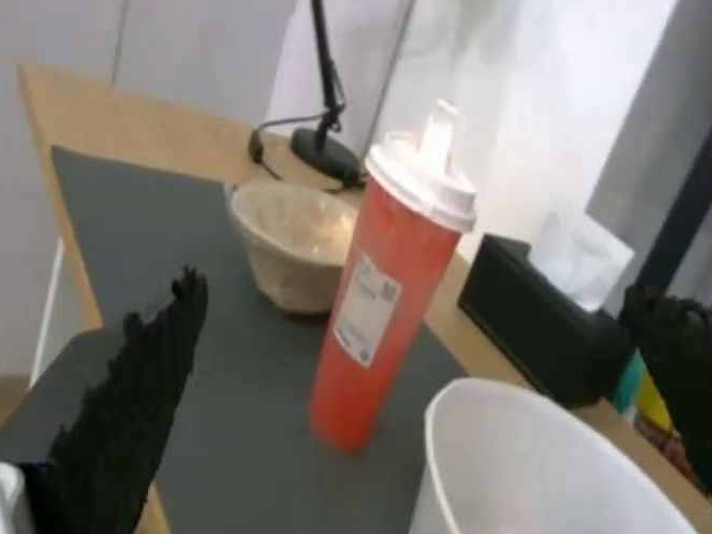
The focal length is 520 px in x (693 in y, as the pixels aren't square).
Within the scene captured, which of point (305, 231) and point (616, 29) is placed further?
point (616, 29)

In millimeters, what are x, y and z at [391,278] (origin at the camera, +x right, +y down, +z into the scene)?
(26, 6, 372)

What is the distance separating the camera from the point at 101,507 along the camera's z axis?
8.0 cm

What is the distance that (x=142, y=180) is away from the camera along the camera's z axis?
25.21 inches

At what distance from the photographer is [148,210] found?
23.28 inches

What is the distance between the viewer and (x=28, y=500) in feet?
0.230

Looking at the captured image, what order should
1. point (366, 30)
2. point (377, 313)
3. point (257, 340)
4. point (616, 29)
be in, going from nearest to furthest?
point (377, 313)
point (257, 340)
point (616, 29)
point (366, 30)

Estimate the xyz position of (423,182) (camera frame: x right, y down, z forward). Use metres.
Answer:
(0.047, -0.043, 0.356)

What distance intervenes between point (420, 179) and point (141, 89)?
112.0 cm

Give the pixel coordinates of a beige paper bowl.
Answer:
(293, 240)

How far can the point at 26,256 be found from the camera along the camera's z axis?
4.221 ft

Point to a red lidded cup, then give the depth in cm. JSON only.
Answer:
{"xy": [389, 282], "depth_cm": 37.3}

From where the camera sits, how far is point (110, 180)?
1.999 feet

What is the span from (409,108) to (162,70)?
620 millimetres

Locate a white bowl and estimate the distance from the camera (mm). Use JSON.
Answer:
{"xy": [527, 508], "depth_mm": 416}

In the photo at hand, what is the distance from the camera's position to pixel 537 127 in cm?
89.3

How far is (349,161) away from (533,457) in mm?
682

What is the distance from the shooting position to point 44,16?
3.695ft

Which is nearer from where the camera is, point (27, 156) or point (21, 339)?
point (27, 156)

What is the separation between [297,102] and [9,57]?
0.632m
